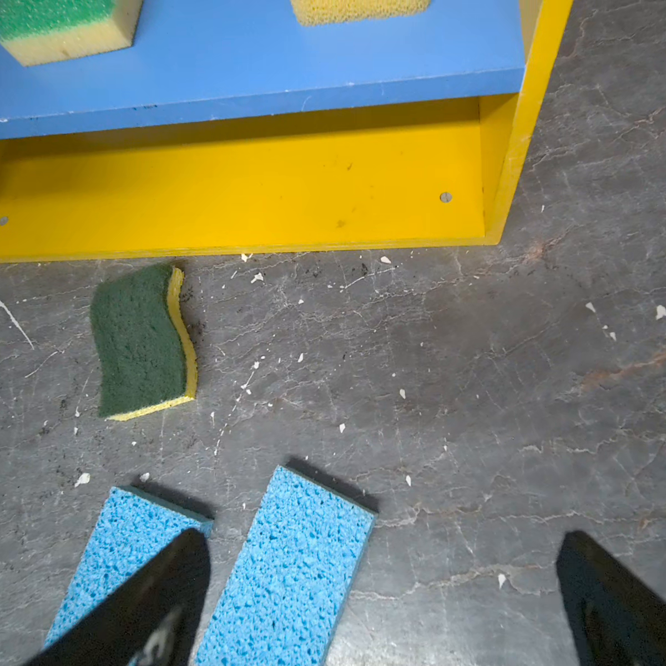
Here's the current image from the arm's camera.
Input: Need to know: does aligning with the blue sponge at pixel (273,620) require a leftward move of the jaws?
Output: yes
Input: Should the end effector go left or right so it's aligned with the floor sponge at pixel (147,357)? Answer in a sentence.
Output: In this image, the floor sponge at pixel (147,357) sits on the gripper's left.
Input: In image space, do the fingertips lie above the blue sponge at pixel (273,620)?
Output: Yes.
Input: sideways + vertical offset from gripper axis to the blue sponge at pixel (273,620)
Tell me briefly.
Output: You'd move 7.4 centimetres to the left and 16.6 centimetres down.
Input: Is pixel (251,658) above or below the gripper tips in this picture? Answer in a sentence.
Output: Pixel (251,658) appears below the gripper tips in the picture.
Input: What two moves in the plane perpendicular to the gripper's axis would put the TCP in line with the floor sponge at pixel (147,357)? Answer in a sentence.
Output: It's 18.8 centimetres to the left and 5.5 centimetres down in the gripper's frame.
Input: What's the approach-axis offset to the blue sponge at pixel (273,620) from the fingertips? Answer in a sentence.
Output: The approach depth from the fingertips to the blue sponge at pixel (273,620) is about 7.1 centimetres.
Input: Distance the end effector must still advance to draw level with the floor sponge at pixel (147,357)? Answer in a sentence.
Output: Measured along the approach axis, the fingertips are short of the floor sponge at pixel (147,357) by 18.5 centimetres.
